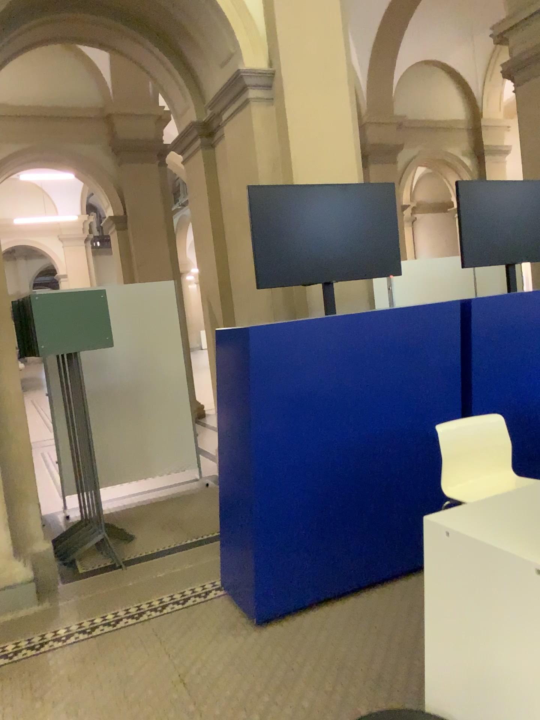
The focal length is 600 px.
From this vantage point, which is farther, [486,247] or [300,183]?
[300,183]

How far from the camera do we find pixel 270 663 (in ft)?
8.53

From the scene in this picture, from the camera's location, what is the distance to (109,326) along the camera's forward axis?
169 inches

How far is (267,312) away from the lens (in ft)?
14.5

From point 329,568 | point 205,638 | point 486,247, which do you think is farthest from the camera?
point 486,247

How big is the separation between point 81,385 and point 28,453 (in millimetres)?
789

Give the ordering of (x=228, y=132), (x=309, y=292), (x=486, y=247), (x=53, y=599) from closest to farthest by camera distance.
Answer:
(x=53, y=599)
(x=486, y=247)
(x=309, y=292)
(x=228, y=132)

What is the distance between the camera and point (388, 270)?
11.4 feet

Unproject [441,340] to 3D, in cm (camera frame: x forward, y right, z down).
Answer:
(335, 96, -10)

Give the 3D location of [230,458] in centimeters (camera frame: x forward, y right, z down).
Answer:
(304, -21, 51)

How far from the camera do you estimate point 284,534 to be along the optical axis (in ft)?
9.72

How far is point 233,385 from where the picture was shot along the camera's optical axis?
2998mm

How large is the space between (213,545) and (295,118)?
9.89 ft

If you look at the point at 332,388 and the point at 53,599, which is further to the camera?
the point at 53,599

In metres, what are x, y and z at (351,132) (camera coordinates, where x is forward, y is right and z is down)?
(4.45, 0.60, -1.68)

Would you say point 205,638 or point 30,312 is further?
point 30,312

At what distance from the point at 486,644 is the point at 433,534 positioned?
0.29 metres

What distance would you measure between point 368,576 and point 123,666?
4.26 ft

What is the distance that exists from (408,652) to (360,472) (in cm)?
88

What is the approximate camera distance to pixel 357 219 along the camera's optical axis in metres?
3.37

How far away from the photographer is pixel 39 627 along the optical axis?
3178 millimetres

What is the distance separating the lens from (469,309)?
345 centimetres

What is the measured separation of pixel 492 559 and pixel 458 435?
99 centimetres
